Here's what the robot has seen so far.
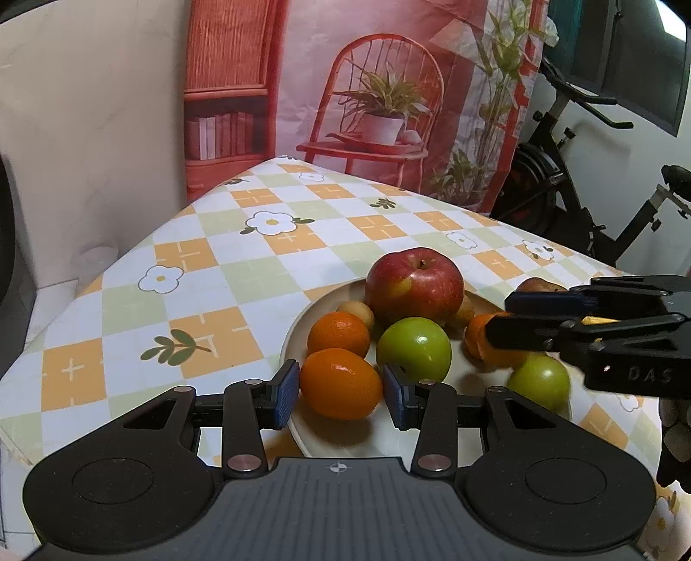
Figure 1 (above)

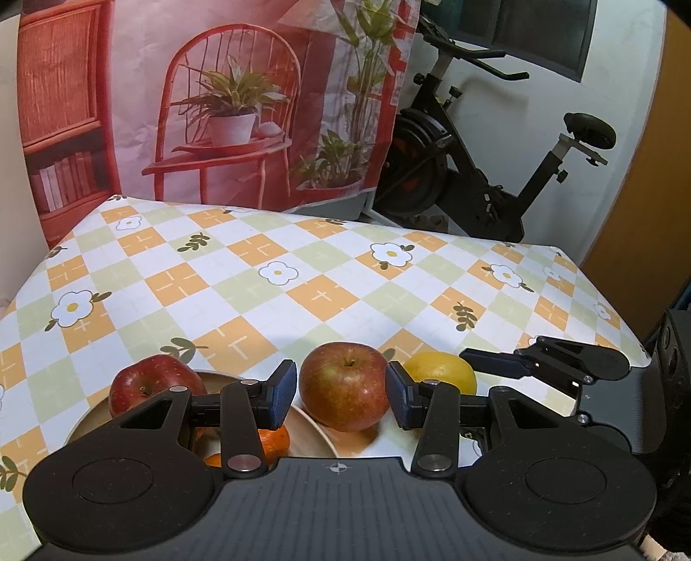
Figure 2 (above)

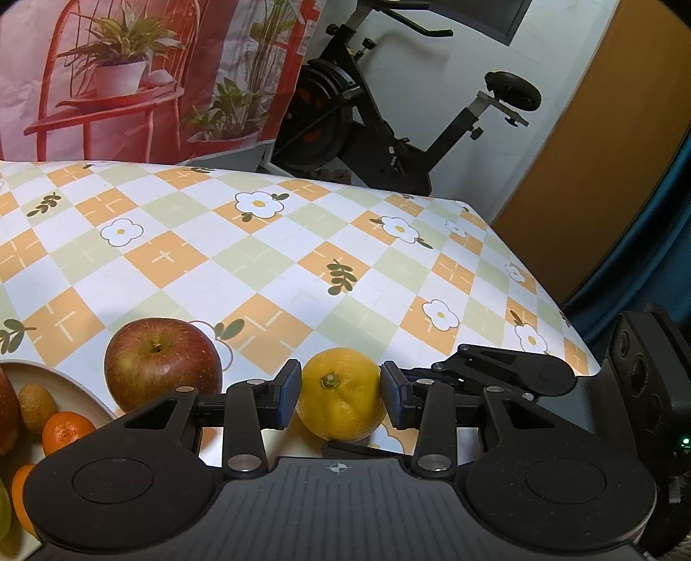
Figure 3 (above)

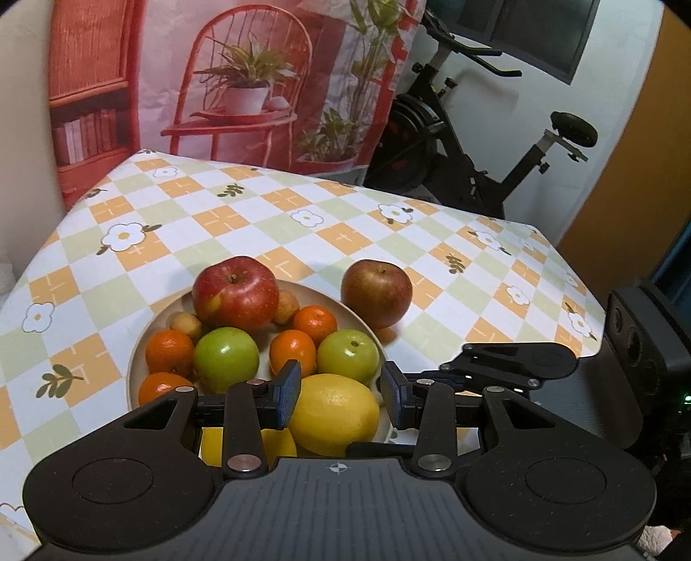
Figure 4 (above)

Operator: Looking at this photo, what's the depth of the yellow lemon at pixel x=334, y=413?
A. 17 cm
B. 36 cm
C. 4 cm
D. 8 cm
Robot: A.
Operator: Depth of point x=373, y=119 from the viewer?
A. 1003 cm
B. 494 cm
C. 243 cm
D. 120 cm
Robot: D.
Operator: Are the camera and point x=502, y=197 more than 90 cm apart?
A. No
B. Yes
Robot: B.
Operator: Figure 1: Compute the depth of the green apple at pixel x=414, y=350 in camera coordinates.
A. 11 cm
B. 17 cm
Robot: B.
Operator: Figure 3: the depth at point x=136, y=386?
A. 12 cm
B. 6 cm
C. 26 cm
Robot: A.
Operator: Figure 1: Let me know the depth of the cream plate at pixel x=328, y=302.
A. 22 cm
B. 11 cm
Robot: A.
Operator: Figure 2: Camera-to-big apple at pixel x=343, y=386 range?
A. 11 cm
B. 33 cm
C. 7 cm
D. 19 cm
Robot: D.
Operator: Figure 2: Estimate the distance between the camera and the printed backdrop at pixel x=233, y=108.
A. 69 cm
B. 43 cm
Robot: A.
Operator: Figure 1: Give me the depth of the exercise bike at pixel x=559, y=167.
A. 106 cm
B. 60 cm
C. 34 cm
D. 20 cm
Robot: A.
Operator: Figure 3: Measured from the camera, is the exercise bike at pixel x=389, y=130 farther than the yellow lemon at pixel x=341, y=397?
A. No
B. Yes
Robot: B.
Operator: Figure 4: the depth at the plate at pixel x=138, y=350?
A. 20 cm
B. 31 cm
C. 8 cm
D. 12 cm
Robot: A.
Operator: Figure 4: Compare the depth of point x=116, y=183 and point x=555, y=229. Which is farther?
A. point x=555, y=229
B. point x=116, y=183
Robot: A.
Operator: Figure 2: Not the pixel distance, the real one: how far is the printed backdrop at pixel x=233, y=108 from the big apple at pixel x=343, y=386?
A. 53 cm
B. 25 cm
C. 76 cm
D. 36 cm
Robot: C.
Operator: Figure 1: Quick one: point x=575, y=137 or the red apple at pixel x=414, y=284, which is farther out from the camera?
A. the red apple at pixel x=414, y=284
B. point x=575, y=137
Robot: B.
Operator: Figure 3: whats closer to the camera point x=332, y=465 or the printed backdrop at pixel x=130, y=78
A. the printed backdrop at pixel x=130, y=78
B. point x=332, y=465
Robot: B.
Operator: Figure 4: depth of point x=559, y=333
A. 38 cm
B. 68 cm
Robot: A.
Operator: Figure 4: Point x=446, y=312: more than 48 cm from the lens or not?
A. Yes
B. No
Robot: B.
